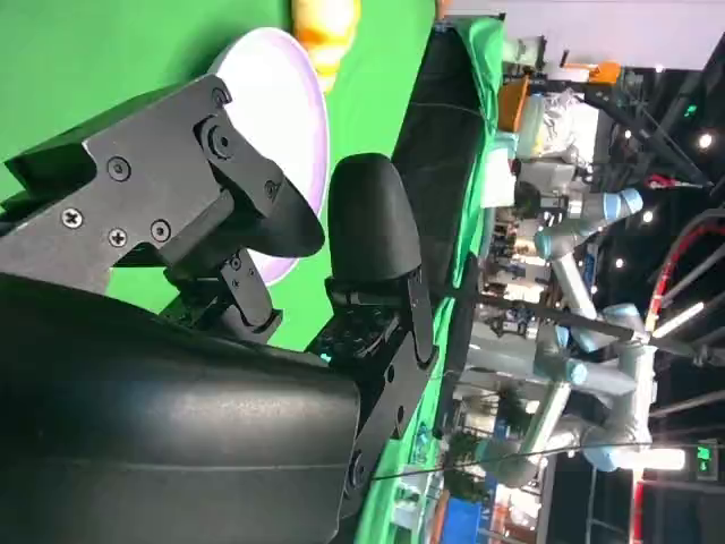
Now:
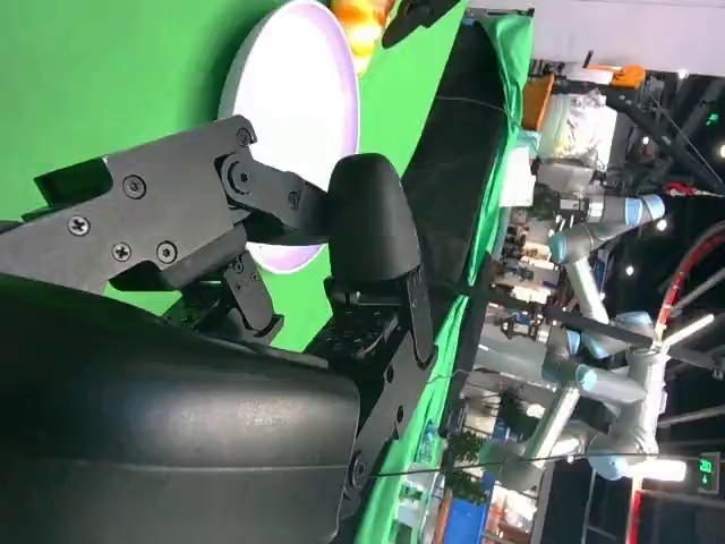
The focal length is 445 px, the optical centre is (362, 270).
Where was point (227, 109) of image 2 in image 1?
hidden
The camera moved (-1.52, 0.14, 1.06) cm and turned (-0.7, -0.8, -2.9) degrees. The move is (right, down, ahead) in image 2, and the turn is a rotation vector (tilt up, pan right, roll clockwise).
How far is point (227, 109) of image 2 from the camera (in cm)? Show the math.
In image 1: hidden, so can't triangulate
Depth by eye ~ 22.9 cm
